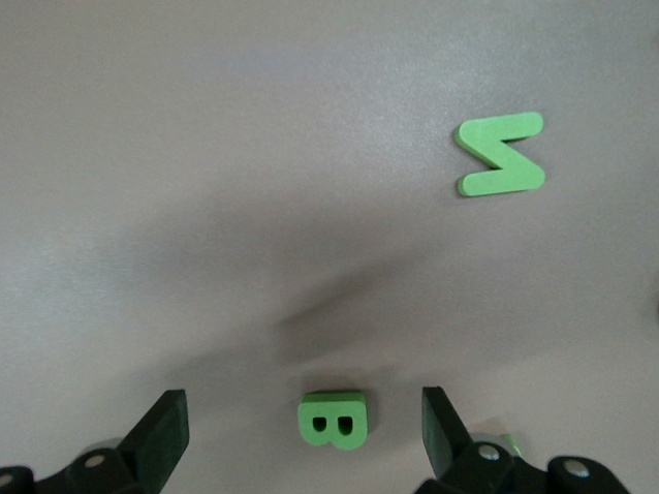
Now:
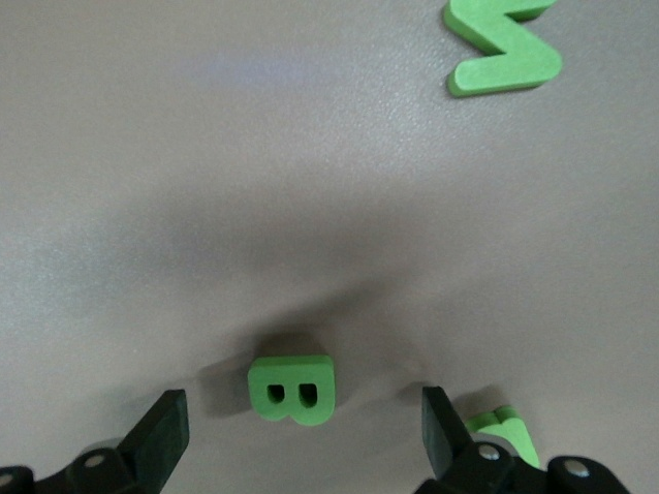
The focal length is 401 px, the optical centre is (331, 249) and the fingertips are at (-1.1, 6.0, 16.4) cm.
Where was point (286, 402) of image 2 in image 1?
[327, 431]
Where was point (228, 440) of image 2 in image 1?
[278, 459]
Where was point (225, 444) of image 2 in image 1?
[275, 463]
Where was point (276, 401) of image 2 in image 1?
[319, 430]
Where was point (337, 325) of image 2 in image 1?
[368, 367]
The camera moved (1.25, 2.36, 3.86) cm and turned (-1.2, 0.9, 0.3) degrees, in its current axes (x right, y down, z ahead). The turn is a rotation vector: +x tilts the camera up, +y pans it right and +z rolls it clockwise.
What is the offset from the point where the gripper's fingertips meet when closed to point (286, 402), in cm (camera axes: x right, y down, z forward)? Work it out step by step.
In image 1: (327, 431)
Lens distortion: small
Without the rotation = (327, 431) rotated by (1.2, -0.9, -0.3) degrees = (322, 421)
Disparity in x = 322 - 286 = 36 px
Pixels from centre = 322 - 331 = -9 px
Depth = (focal length * move right - pixels from centre * move ahead) / disparity = (401 * 1.25 - (-9) * 3.86) / 36 = (501.25 - (-34.74)) / 36 = 535.99 / 36 = 14.9 cm
Right of the camera = (x - centre x) * depth / focal length = (286 - 331) * 14.9 / 401 = -1.7 cm
Down from the camera = (y - centre y) * depth / focal length = (402 - 249) * 14.9 / 401 = 5.7 cm
Offset = (right, down, depth) - fingertips = (-1.7, 5.7, 14.9) - (-1.1, 6.0, 16.4) = (-0.6, -0.3, -1.5) cm
Would the fingertips close on that exact spot? yes
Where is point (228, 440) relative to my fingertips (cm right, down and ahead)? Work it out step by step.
In image 1: (278, 459)
Lens distortion: small
Without the rotation = (278, 459) rotated by (1.2, -0.9, -0.3) degrees = (273, 449)
Disparity in x = 273 - 228 = 45 px
Pixels from centre = 273 - 331 = -58 px
Depth = (focal length * move right - pixels from centre * move ahead) / disparity = (401 * 1.25 - (-58) * 3.86) / 45 = (501.25 - (-223.88)) / 45 = 725.13 / 45 = 16.1 cm
Right of the camera = (x - centre x) * depth / focal length = (228 - 331) * 16.1 / 401 = -4.1 cm
Down from the camera = (y - centre y) * depth / focal length = (440 - 249) * 16.1 / 401 = 7.7 cm
Offset = (right, down, depth) - fingertips = (-4.1, 7.7, 16.1) - (-1.1, 6.0, 16.4) = (-3.0, 1.7, -0.3) cm
Would the fingertips close on that exact spot? maybe
